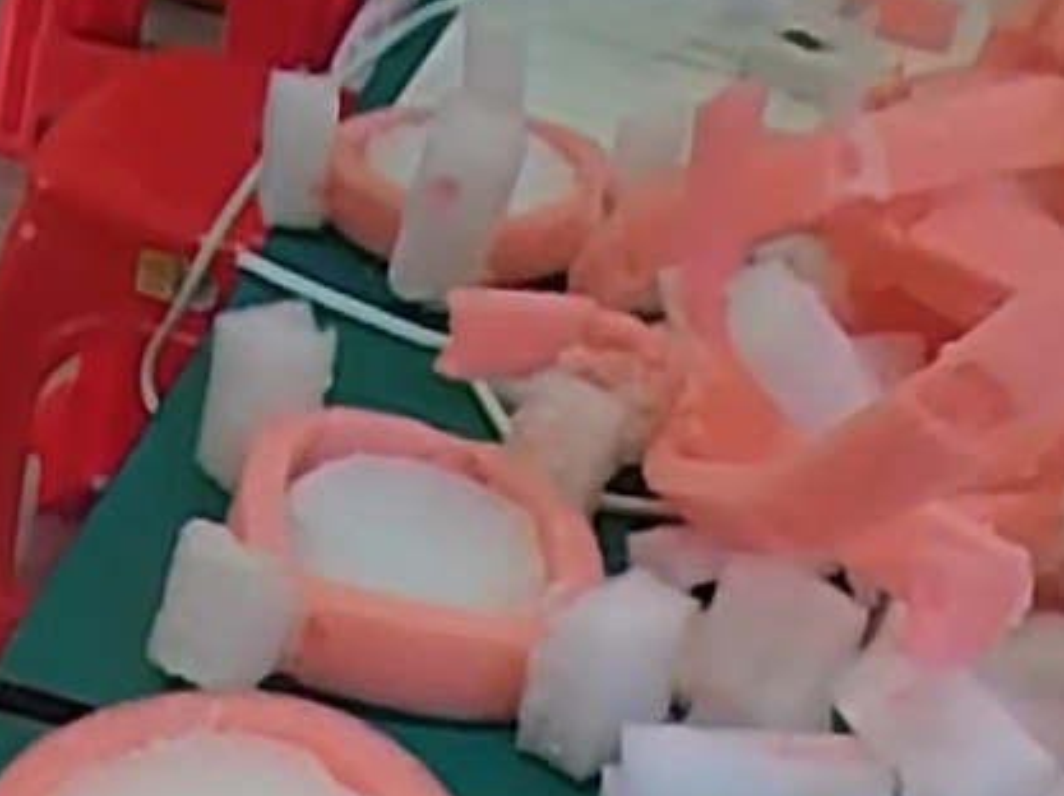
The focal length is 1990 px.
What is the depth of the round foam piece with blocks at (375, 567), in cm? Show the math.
Opposite edges: (165, 574), (603, 570)
True span ≈ 11.9 cm
Span in the image = √((603 - 165)² + (574 - 570)²) = 438 px
Distance from the camera = focal length · true span / span in the image = 1990 · 11.9 / 438 = 54.1 cm
